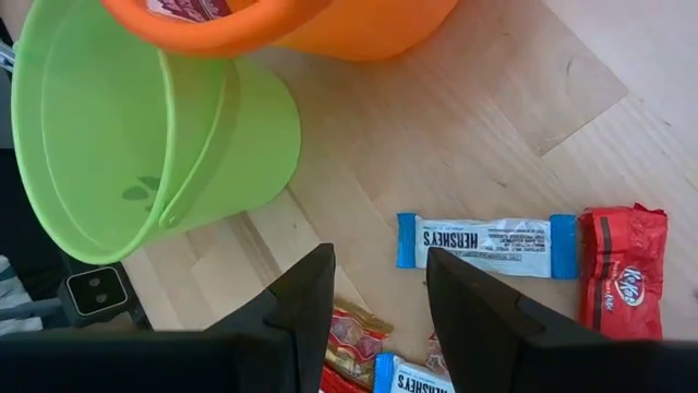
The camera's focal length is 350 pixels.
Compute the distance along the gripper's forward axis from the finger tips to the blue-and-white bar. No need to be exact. 8 centimetres
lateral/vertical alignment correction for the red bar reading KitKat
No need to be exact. right by 11 centimetres and down by 3 centimetres
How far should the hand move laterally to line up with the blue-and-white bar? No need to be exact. right by 6 centimetres
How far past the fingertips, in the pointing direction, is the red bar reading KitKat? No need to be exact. 4 centimetres
